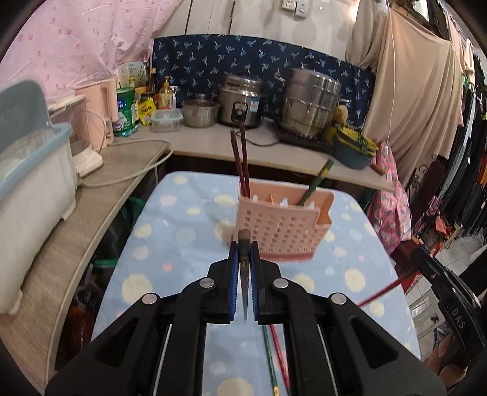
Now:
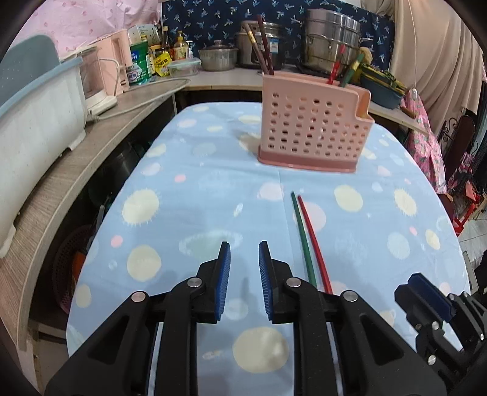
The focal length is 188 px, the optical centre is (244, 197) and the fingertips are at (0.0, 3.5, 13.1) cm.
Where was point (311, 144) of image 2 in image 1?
[275, 246]
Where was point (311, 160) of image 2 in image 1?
[274, 255]
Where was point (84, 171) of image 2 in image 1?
[85, 255]
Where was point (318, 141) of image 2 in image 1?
[281, 243]
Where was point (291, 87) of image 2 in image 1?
[262, 209]
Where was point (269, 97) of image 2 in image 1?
[243, 213]
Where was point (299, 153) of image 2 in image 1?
[264, 251]
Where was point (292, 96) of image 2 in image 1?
[262, 214]
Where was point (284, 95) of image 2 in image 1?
[256, 213]
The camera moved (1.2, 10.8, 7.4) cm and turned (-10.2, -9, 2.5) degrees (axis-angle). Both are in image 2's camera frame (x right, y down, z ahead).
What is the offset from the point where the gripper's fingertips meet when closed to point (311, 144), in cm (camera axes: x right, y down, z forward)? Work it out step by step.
In image 1: (275, 246)
Lens distortion: too large to triangulate
Depth by eye: about 26.9 cm
Right of the camera: about 10.5 cm
Down from the camera: about -8.2 cm
Offset = (right, down, depth) - fingertips = (10.5, -8.2, 26.9) - (0.0, 3.5, 13.1) = (10.5, -11.7, 13.8) cm
Between the fingers? no
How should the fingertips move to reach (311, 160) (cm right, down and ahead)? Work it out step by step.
In image 1: (274, 255)
Lens distortion: too large to triangulate
Depth by eye: about 29.1 cm
Right of the camera: about 11.0 cm
Down from the camera: about -6.2 cm
Offset = (right, down, depth) - fingertips = (11.0, -6.2, 29.1) - (0.0, 3.5, 13.1) = (11.0, -9.7, 16.0) cm
Between the fingers? no
